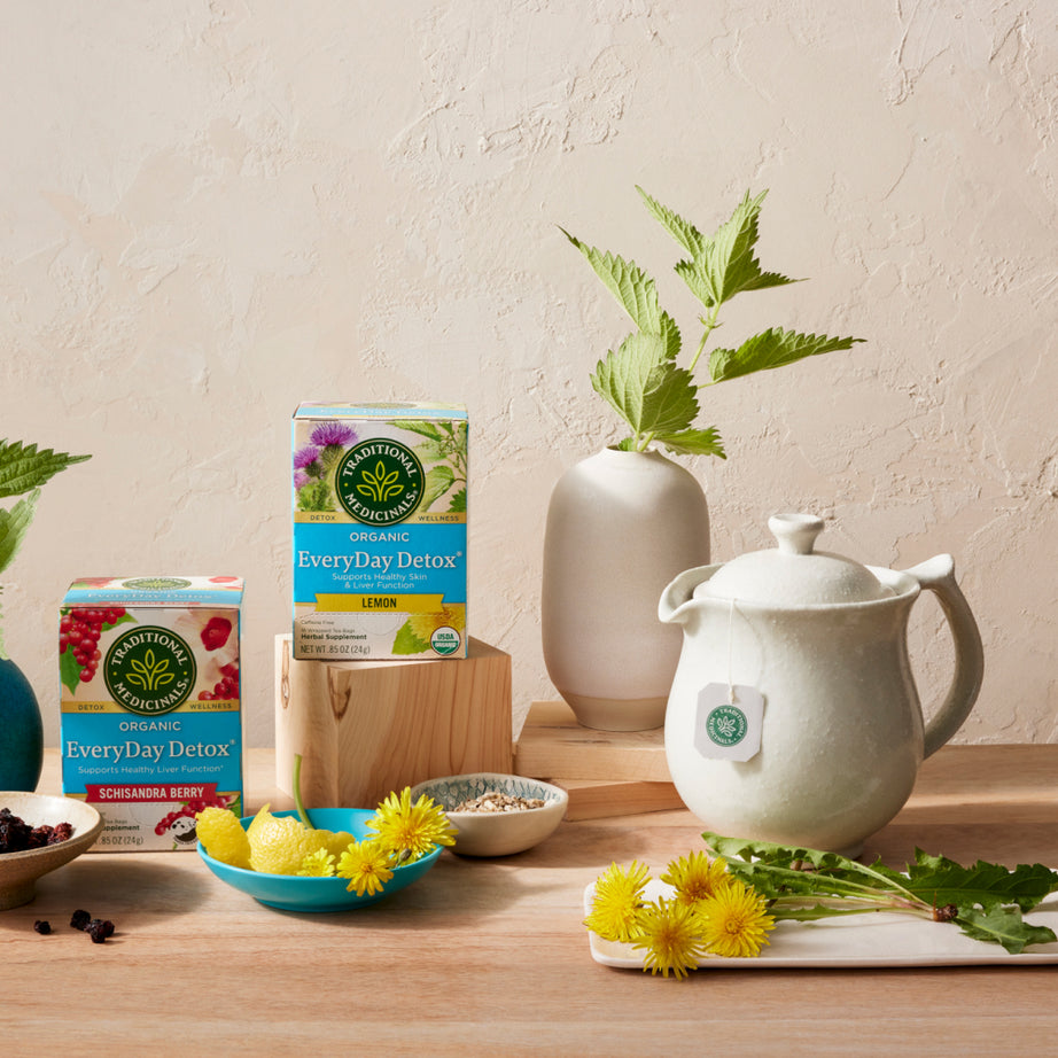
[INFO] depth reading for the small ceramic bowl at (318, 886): 81.7 centimeters.
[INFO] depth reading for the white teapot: 84.9 centimeters.
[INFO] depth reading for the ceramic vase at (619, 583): 98.3 centimeters.
